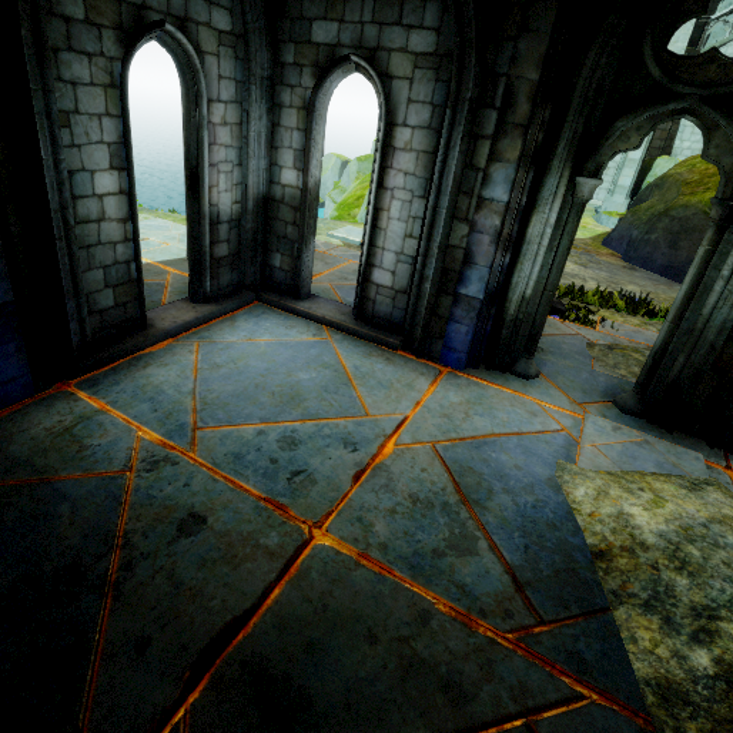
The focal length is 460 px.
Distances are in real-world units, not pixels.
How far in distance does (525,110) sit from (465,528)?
3553 millimetres

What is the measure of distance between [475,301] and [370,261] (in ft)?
4.37

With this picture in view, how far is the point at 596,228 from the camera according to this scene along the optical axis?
56.2 ft

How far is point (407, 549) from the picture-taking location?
3123mm

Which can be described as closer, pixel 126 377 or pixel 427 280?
pixel 126 377

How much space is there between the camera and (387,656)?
2.53 metres

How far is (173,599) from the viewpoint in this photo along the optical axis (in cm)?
259

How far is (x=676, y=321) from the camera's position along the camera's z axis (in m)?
4.53

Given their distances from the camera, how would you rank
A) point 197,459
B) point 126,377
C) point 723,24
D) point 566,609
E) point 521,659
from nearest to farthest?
point 521,659, point 566,609, point 197,459, point 126,377, point 723,24

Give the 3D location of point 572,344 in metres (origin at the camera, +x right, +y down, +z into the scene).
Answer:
(2.81, -0.32, 6.41)

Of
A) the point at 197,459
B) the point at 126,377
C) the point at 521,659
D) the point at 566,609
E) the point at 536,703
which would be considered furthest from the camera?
the point at 126,377

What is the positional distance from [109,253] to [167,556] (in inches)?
114

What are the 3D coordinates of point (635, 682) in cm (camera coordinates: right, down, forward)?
(142, 167, 264)

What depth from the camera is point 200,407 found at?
4057mm

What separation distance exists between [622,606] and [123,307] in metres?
4.78

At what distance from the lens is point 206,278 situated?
5390 millimetres

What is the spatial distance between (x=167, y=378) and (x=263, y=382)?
0.91 metres

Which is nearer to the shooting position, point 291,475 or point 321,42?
point 291,475

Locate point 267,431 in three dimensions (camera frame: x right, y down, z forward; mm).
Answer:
(-855, 545, 3915)

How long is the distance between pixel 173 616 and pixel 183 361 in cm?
269

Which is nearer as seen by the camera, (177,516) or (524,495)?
(177,516)

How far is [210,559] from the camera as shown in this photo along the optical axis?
2.83 meters

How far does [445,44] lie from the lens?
4.10 m
